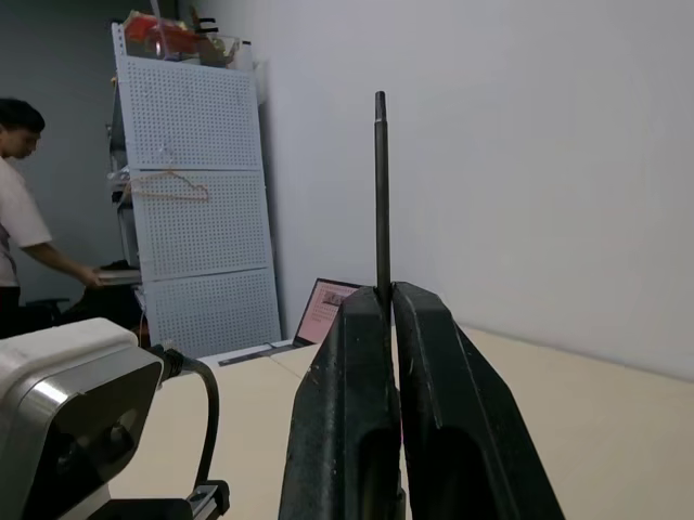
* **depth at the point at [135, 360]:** 13 centimetres
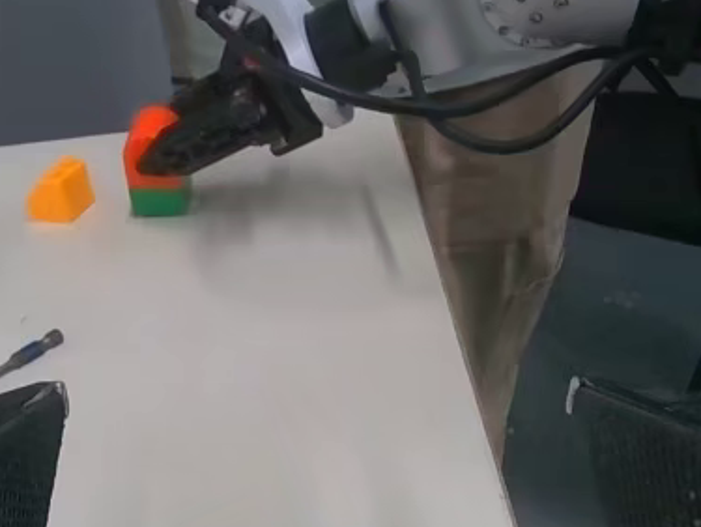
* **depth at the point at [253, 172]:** 47 centimetres
